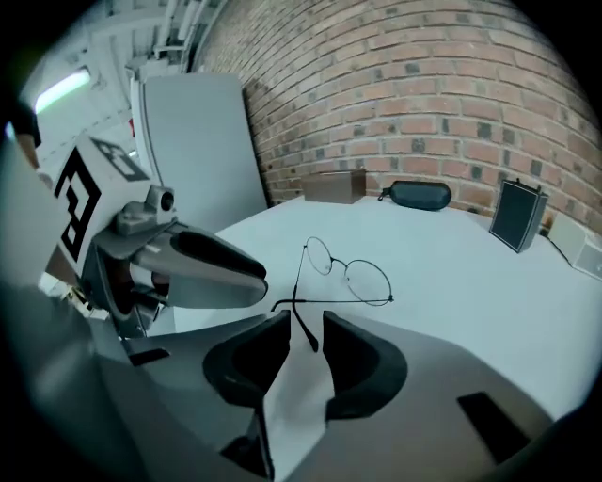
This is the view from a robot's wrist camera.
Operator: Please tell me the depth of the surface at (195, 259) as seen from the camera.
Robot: about 9 cm
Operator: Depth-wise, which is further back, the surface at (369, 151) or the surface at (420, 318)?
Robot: the surface at (369, 151)
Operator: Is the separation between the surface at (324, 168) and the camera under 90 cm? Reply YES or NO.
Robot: YES
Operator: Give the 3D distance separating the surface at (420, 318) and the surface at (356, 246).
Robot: about 15 cm
